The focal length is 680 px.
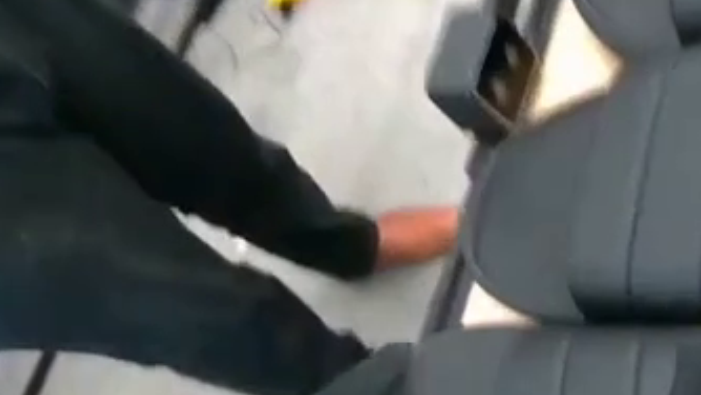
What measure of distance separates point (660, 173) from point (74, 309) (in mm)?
554

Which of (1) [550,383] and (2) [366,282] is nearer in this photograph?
(1) [550,383]

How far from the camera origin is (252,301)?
767 millimetres

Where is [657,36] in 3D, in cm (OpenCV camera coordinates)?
(12.5, -6.6, 26.5)

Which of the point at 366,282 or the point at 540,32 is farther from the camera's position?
the point at 366,282

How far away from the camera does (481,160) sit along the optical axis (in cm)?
33.0

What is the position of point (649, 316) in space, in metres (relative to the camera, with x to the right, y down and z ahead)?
(0.098, 0.039, 0.207)

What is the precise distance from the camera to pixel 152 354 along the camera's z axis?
27.92 inches

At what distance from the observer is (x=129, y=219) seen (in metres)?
0.676

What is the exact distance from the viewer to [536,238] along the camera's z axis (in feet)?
0.845

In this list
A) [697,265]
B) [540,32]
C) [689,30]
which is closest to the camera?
[697,265]

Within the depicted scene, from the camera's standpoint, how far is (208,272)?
2.405 feet

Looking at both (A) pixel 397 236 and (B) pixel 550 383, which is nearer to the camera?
(B) pixel 550 383

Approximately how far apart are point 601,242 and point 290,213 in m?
0.792

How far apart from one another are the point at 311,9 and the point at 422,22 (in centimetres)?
38.8

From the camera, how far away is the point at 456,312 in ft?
1.015

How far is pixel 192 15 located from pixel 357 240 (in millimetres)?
1229

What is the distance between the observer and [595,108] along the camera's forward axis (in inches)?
10.34

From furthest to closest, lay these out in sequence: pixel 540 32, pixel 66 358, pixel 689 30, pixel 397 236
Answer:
1. pixel 66 358
2. pixel 397 236
3. pixel 540 32
4. pixel 689 30

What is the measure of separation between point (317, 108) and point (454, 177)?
18.84 inches

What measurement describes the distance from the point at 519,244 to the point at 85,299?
48.1cm

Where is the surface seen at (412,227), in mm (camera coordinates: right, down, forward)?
(110, 53, 1173)

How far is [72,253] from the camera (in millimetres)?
622
